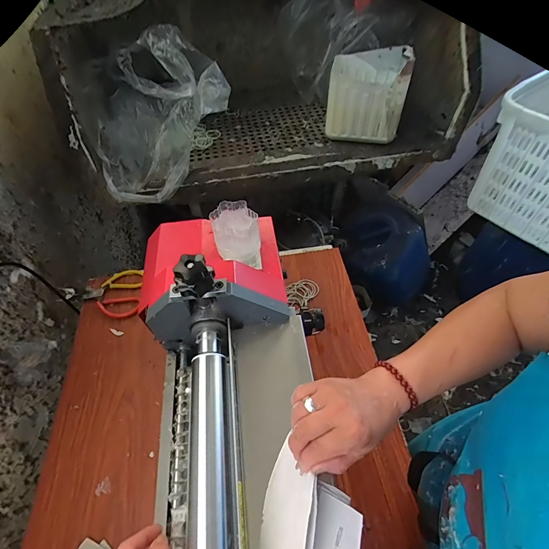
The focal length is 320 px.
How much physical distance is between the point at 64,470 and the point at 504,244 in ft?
4.788

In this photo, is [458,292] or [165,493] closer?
[165,493]

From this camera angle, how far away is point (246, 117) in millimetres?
1022

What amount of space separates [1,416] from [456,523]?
744 millimetres

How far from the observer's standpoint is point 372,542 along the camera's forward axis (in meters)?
0.464

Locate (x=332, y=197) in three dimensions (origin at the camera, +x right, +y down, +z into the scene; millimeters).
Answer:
(253, -335, 1373)

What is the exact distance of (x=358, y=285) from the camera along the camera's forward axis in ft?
4.606

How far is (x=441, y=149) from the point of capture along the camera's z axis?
35.03 inches

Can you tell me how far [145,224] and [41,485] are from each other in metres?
1.254

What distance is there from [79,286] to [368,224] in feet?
3.426

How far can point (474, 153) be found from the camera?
172.2 cm

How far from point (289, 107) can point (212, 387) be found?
0.975 metres

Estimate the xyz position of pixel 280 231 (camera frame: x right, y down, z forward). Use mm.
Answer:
(26, -175, 1289)

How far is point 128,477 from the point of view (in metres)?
0.520

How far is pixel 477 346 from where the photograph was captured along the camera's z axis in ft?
1.225

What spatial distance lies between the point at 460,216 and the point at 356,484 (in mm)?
1448

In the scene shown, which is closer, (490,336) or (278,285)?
(490,336)

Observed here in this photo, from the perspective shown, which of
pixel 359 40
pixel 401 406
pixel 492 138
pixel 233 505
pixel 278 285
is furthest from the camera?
pixel 492 138

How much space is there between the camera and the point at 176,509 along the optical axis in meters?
0.362

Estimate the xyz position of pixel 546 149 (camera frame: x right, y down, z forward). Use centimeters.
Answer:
(70.9, -32.5, 82.3)

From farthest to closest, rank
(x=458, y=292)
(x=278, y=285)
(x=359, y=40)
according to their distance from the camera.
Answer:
(x=458, y=292)
(x=359, y=40)
(x=278, y=285)

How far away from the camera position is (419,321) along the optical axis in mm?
1493

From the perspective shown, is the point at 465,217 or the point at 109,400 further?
the point at 465,217
